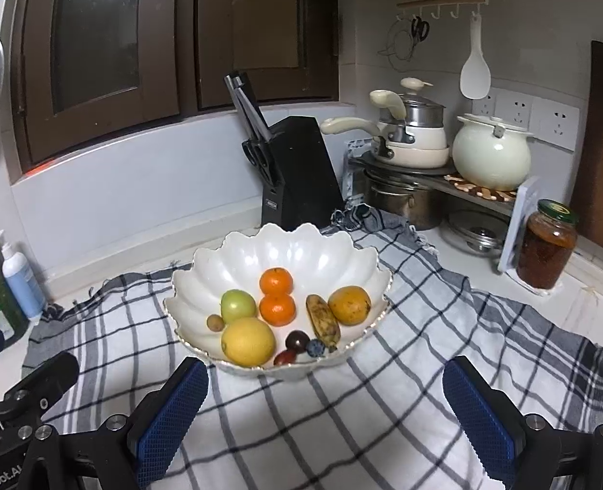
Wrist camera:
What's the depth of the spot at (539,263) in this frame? Roughly 38.9 cm
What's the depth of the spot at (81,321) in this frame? Roughly 40.0 cm
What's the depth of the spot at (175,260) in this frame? Roughly 55.1 cm
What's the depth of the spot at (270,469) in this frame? Roughly 21.4 cm
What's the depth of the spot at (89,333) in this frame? Roughly 37.7 cm
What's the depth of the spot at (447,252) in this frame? Roughly 53.2 cm
